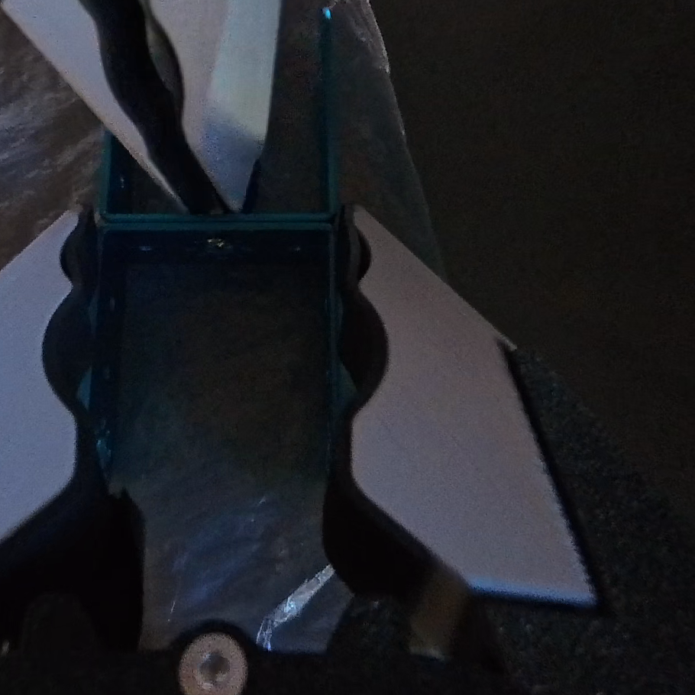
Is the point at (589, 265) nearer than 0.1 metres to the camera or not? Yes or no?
No

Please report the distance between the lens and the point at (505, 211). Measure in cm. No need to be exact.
17 centimetres

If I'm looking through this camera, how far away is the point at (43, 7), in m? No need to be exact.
0.11 metres

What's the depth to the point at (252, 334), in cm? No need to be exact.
16 centimetres

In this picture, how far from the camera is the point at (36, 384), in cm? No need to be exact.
8 centimetres

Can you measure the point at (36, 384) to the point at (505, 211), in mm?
132 millimetres

